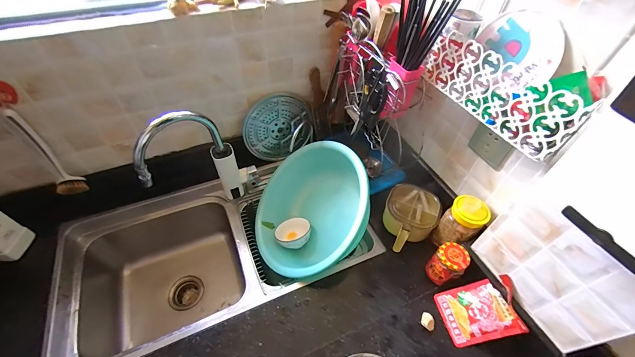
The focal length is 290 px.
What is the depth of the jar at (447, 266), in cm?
69.4
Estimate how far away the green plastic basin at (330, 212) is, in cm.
80.9
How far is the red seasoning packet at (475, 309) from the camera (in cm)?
63.0
